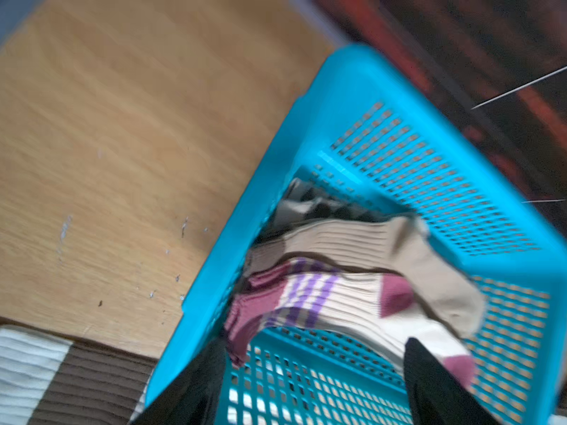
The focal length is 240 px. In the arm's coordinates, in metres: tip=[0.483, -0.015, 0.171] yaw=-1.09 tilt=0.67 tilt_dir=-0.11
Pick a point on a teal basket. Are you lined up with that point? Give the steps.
Teal basket: at (362, 139)
Spot straight below the gripper: (257, 295)
Error right in the image ≈ 0.108 m
Error up in the image ≈ 0.129 m
Image right, in the arm's axes = (cos(yaw), sin(yaw)) = (cos(-1.09), sin(-1.09)) = (0.462, -0.887)
Image up, in the arm's axes = (-sin(yaw), cos(yaw)) = (0.887, 0.462)
Move = error right · image right + error up · image up = 0.108 · (0.462, -0.887) + 0.129 · (0.887, 0.462) = (0.164, -0.036) m
Target = tip + move = (0.483, -0.015) + (0.164, -0.036) = (0.647, -0.051) m
Distance to move = √(0.164² + (-0.036)²) = 0.168 m
Lined up (within 0.02 m)? 0.168 ≥ 0.02, so no
